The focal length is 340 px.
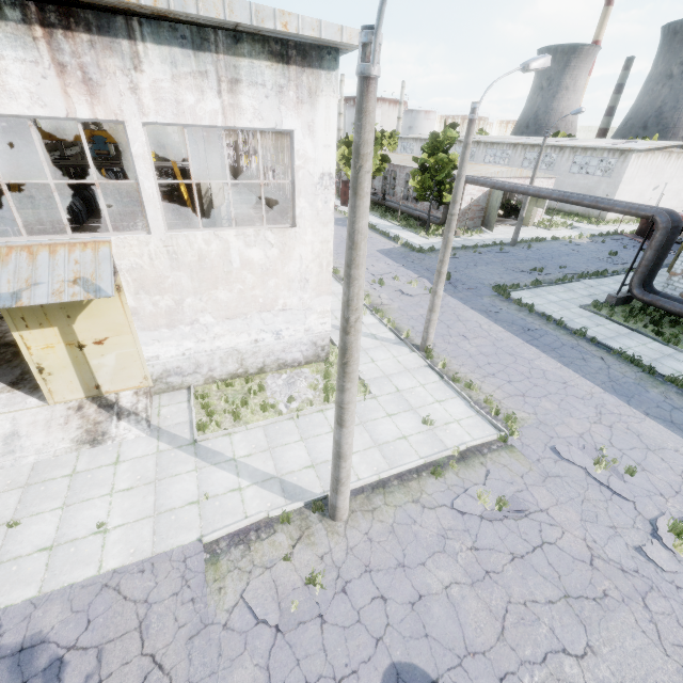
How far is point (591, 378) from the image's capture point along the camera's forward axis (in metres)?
13.8

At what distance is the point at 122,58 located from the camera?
7.49m

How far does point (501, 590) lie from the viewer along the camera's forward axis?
7.13m

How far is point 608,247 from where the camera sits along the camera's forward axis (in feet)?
106

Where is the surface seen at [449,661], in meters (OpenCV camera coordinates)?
(1.94, 5.74, 6.13)

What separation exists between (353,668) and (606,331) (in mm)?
18613

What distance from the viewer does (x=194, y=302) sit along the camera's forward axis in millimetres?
10742

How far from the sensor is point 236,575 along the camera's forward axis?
714 centimetres

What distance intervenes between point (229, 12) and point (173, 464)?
10899 mm

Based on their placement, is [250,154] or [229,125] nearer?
[229,125]

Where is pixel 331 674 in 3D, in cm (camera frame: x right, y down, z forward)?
(-18, 576, 590)

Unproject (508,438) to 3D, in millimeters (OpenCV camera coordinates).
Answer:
(5128, 2965, 10484)

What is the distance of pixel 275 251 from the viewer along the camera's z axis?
10.9m

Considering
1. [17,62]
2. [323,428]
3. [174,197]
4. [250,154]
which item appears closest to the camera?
[17,62]

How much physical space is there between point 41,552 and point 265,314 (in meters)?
8.08

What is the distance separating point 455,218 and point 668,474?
10087 millimetres

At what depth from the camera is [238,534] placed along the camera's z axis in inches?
310

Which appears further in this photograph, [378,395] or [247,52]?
[378,395]

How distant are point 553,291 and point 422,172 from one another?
16.6 metres

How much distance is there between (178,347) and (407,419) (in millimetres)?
7915

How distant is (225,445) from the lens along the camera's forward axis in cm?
1005

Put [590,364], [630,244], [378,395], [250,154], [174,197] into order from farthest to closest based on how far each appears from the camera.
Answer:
[174,197] > [630,244] > [250,154] > [590,364] > [378,395]

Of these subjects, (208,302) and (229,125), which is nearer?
(229,125)
